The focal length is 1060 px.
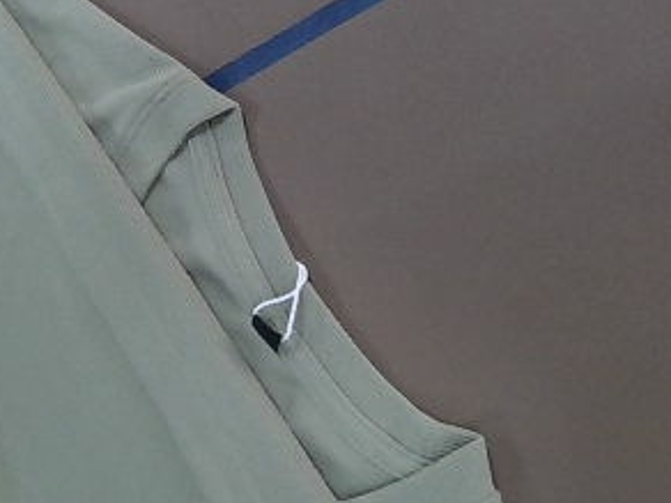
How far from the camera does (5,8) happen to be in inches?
18.12

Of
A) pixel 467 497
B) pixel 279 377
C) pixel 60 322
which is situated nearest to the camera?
pixel 467 497

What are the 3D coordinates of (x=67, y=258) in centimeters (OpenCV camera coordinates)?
(-11.4, 0.3, 44.6)

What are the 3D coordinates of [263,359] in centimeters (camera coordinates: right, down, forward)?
(-2.8, 4.2, 41.3)

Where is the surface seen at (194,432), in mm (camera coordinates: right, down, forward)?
(-55, 71, 416)

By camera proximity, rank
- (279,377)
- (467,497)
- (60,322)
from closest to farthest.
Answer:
(467,497) → (279,377) → (60,322)

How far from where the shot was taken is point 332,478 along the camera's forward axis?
399mm

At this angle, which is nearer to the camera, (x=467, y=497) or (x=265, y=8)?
(x=467, y=497)

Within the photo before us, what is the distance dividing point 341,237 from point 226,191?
0.169 ft

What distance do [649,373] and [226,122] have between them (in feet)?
0.602

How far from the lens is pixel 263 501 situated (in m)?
0.404

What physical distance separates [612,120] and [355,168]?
0.310 ft

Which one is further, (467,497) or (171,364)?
(171,364)

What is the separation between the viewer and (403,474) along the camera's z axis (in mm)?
391

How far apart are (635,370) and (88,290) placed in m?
0.218

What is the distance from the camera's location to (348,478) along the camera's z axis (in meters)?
0.397

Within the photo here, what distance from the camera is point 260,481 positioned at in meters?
0.405

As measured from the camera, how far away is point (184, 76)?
1.403 ft

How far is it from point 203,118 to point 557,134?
139 millimetres

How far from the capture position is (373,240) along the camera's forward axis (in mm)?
402

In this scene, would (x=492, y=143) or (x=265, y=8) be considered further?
(x=265, y=8)

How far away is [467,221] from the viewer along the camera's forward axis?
39.0 centimetres

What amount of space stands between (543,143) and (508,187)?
20 millimetres
